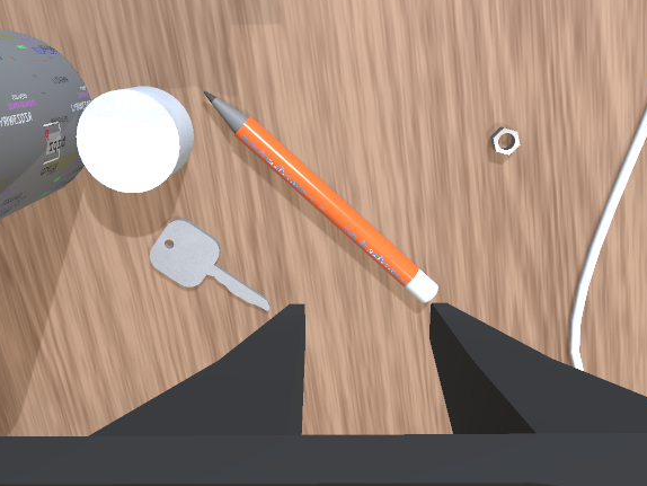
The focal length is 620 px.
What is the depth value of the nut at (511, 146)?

~9.8 inches

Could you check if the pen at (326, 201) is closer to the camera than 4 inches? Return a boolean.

false

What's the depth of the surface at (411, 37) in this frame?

~9.4 inches

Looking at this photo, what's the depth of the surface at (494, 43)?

~9.4 inches

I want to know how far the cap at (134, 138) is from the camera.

~8.9 inches

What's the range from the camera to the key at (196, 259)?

~10.3 inches

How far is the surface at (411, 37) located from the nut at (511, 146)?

~2.3 inches

